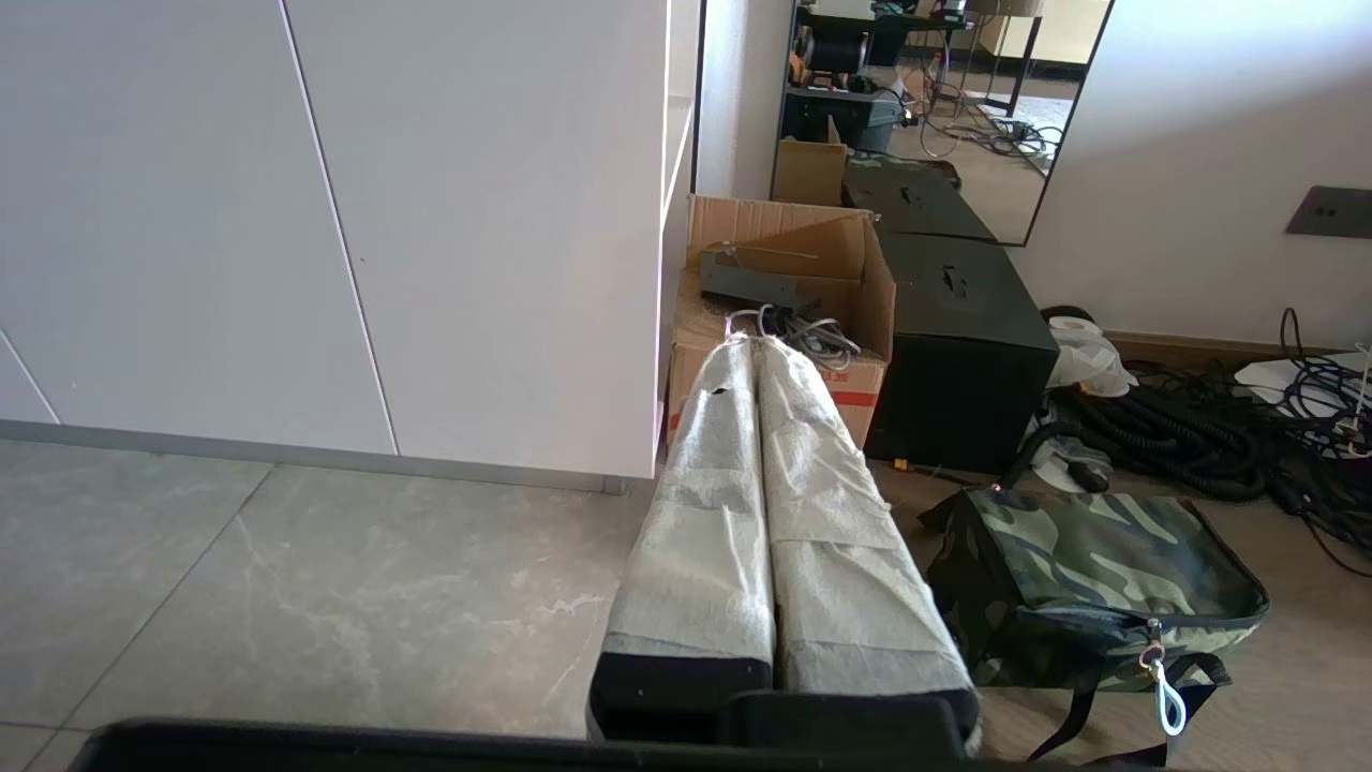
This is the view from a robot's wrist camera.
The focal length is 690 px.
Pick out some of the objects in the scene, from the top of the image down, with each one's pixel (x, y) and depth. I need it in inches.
1. mirror: [980, 97], 45.7 in
2. black cable: [1004, 137], 47.2 in
3. white cabinet: [501, 169], 27.2 in
4. cardboard box: [811, 173], 49.4 in
5. black box: [918, 197], 50.3 in
6. cardboard box: [837, 253], 44.6 in
7. white cabinet: [173, 261], 31.2 in
8. gray cable: [823, 341], 38.3 in
9. black box: [974, 356], 39.6 in
10. black coiled hose: [1145, 431], 46.8 in
11. camouflage bag: [1086, 594], 29.2 in

